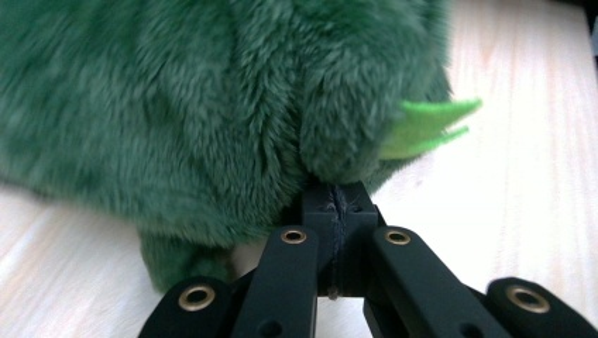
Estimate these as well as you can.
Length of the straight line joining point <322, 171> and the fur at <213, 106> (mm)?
33 mm

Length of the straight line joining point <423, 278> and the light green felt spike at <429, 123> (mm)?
43 mm

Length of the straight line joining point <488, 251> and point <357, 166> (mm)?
83 mm

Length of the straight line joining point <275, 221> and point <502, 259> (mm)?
100 mm

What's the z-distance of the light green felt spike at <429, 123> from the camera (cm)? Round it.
8 cm

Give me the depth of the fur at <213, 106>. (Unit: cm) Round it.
8 cm

